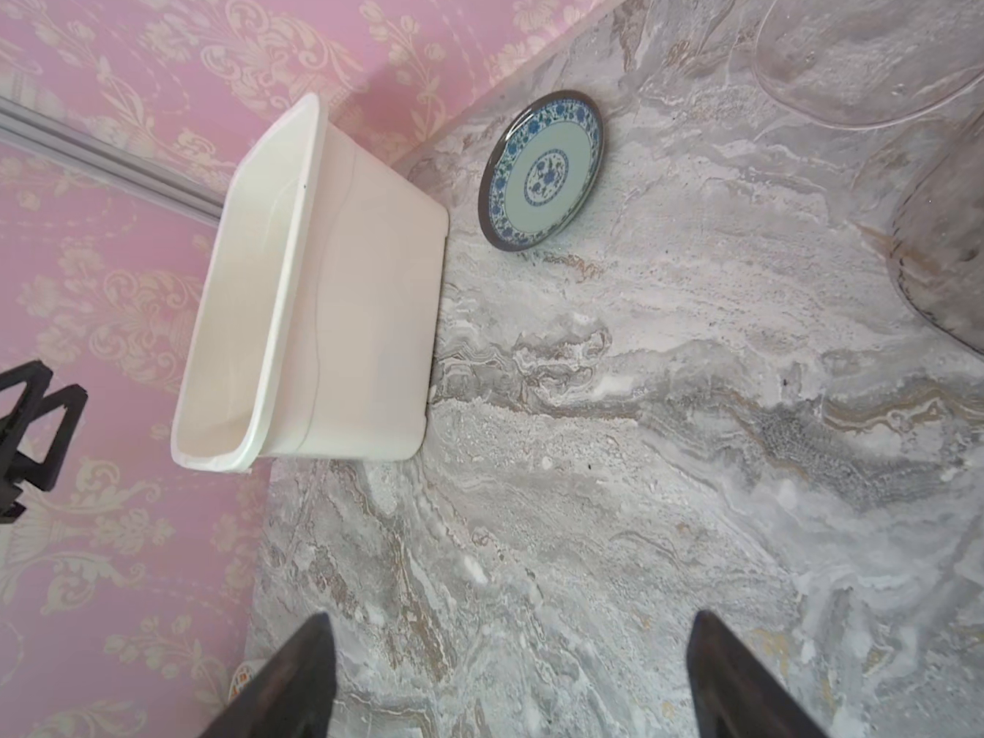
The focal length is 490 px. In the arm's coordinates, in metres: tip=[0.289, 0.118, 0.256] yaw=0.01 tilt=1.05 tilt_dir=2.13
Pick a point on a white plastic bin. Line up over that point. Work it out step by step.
White plastic bin: pixel (362, 312)
Spot straight below the gripper: (816, 598)
Error right in the picture: about -0.311 m
Error up in the picture: about 0.221 m
Picture right, in the arm's axes = (cos(yaw), sin(yaw)) = (cos(0.01), sin(0.01)) = (1.000, 0.010)
Picture up, in the arm's axes = (-sin(yaw), cos(yaw)) = (-0.010, 1.000)
Move = error right * picture right + error up * picture up = -0.311 * (1.000, 0.010) + 0.221 * (-0.010, 1.000) = (-0.313, 0.218) m
Target = tip + move = (0.289, 0.118) + (-0.313, 0.218) = (-0.024, 0.336) m
Distance to move = sqrt((-0.313)^2 + 0.218^2) = 0.381 m
Lined up before the move (within 0.02 m)? 0.381 >= 0.02, so no
